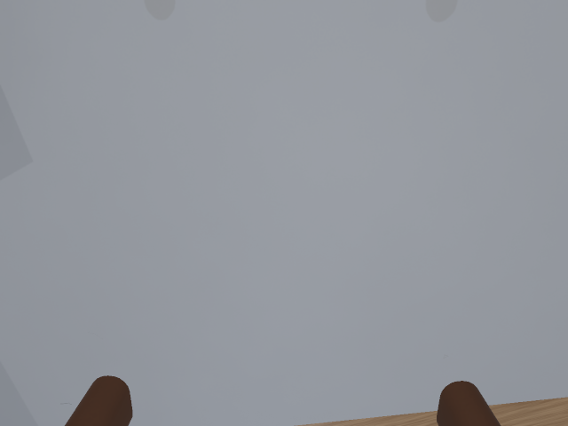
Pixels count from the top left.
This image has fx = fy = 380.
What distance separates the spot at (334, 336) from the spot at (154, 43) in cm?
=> 15.5cm
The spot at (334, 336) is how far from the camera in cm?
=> 19.3cm
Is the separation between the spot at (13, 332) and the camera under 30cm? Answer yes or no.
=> yes
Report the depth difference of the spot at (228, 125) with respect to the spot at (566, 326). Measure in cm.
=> -3.2cm
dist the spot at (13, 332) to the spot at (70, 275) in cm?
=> 4.8cm
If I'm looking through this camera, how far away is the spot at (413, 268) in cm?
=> 17.9cm
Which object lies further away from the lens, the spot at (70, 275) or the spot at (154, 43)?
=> the spot at (70, 275)
